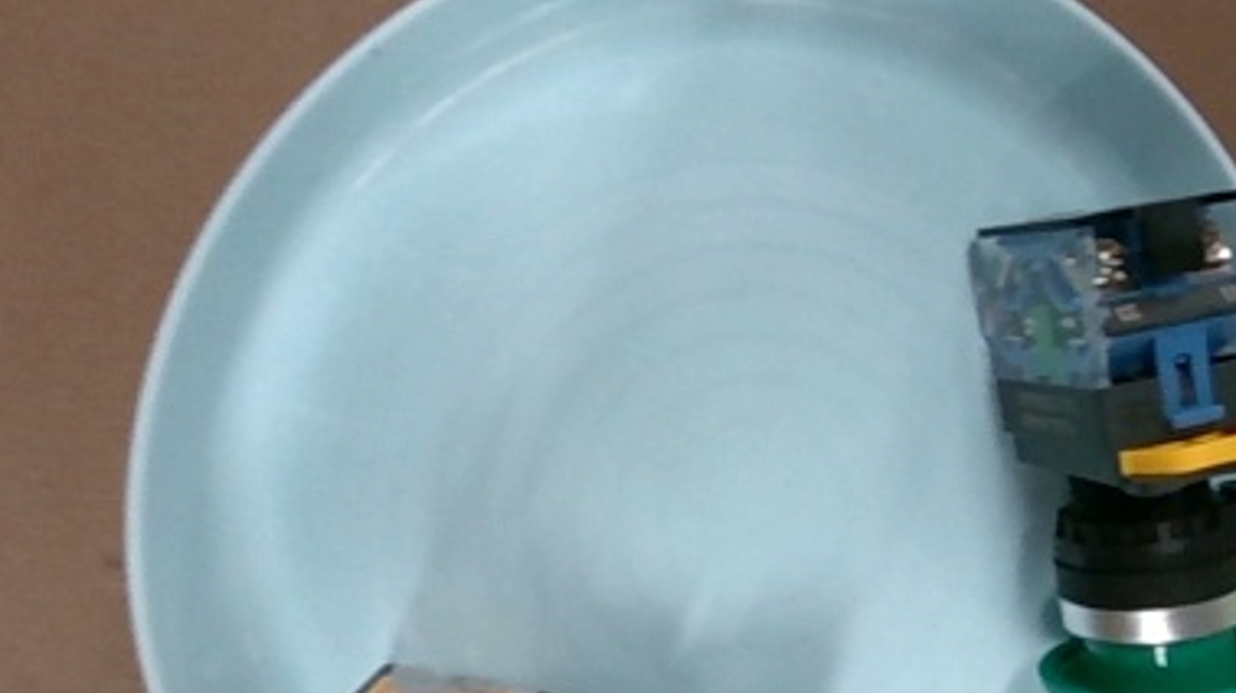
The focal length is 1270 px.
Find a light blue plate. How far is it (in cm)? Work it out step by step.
Position in the image: (570, 380)
Endpoints: (128, 554), (1037, 481)
Size in pixels = √((1037 − 128)² + (554 − 481)²) = 912 px
Physical size ≈ 14.3 cm
Distance = focal length × physical size ÷ size in pixels = 1270 × 14.3 ÷ 912 = 19.9 cm
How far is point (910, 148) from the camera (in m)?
0.206
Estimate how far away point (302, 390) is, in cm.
19.2
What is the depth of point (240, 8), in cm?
18.7
